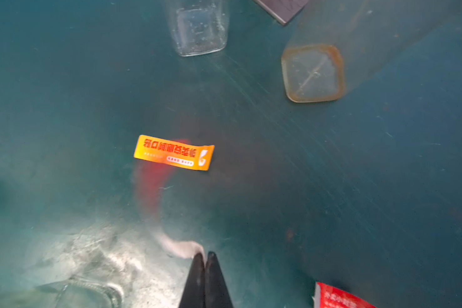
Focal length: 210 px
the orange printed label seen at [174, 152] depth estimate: 0.198 m
